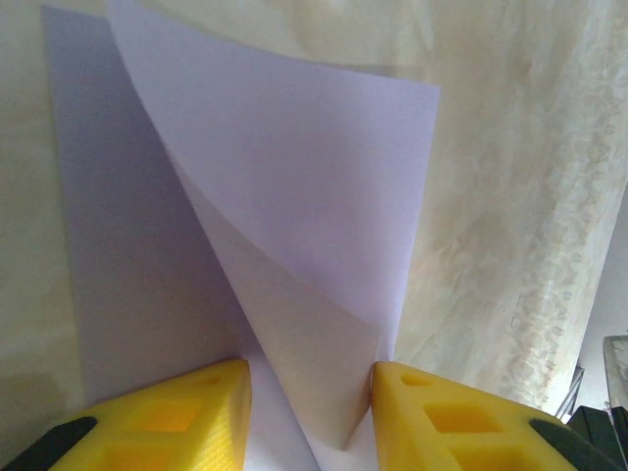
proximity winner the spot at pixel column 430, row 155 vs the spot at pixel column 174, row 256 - The spot at pixel column 174, row 256
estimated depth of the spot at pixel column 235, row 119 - 7.6 centimeters
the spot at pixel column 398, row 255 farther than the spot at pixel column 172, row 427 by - 5.6 centimeters
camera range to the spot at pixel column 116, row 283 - 6.9 centimeters
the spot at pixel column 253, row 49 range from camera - 7.6 centimeters
